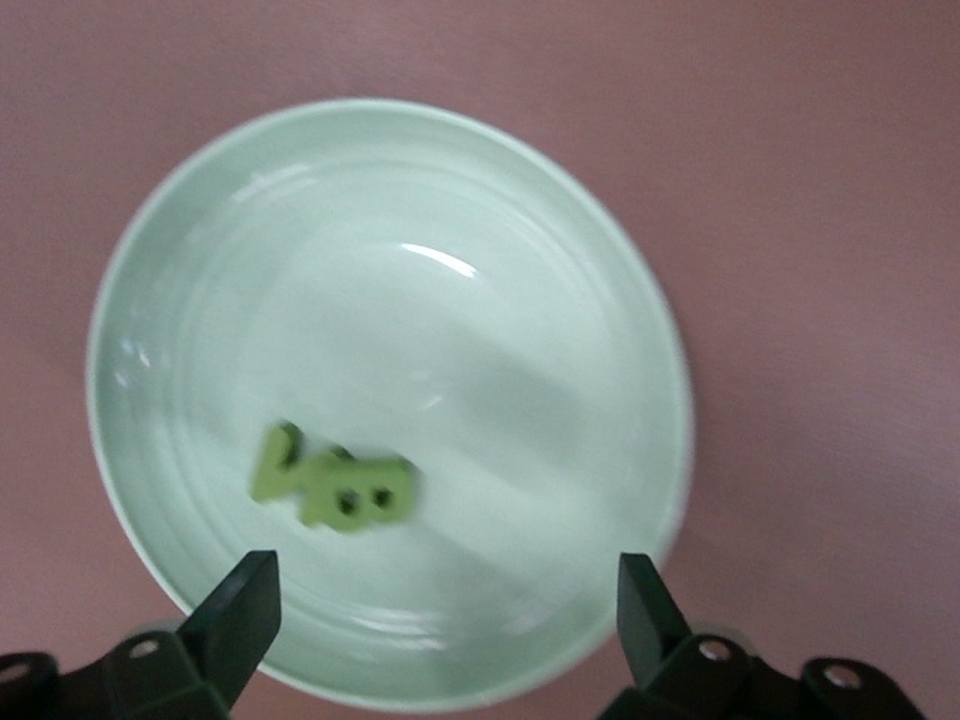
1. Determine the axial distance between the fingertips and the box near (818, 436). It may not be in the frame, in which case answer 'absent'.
absent
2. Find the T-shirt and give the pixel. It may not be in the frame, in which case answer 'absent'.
absent
3. Give the pixel coordinates of the green plate. It may not be in the frame, in which case answer 'absent'.
(630, 300)
